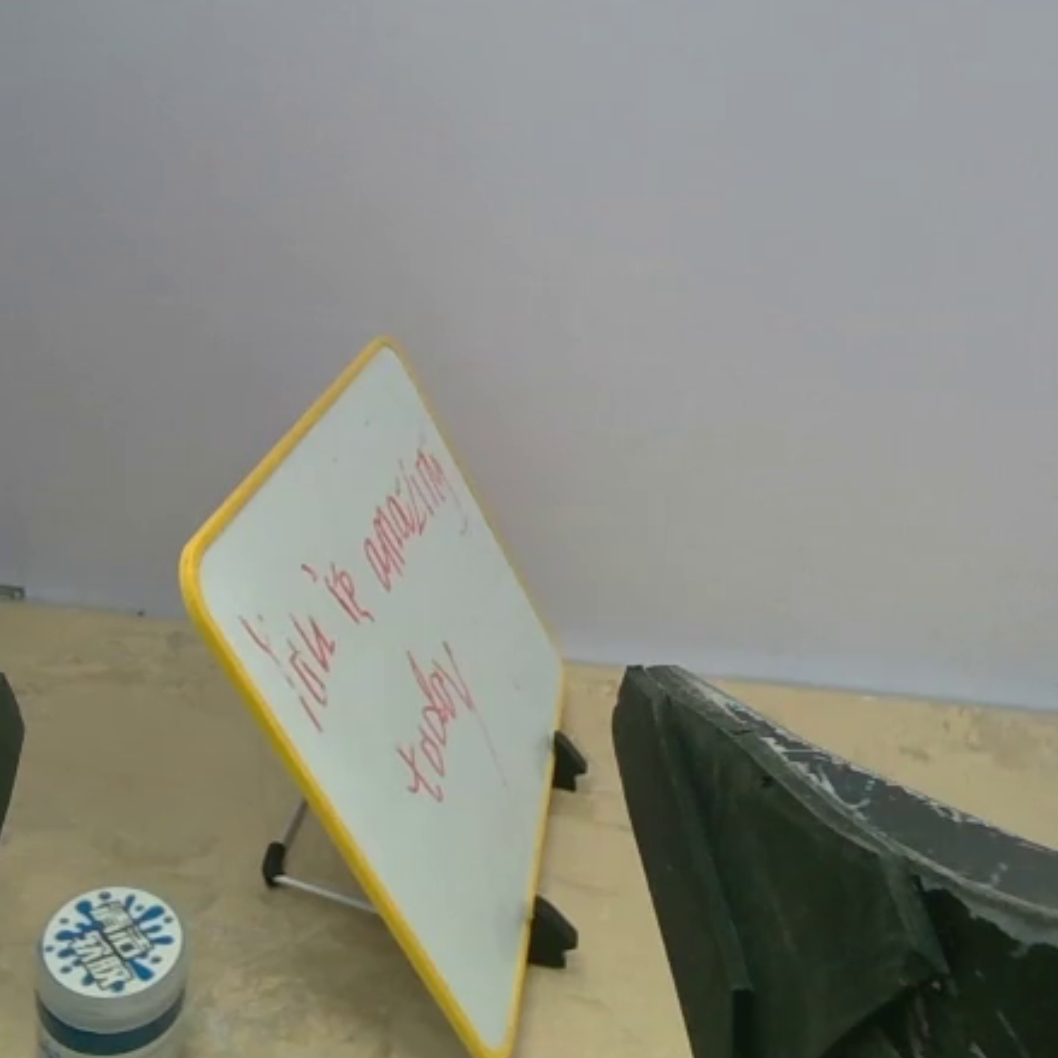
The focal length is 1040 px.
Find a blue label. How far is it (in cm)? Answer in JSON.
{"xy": [109, 977], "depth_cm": 42.1}
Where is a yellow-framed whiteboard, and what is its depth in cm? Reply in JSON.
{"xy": [389, 673], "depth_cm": 50.2}
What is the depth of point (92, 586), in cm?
81.1
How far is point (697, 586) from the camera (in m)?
0.81
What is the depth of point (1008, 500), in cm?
76.9
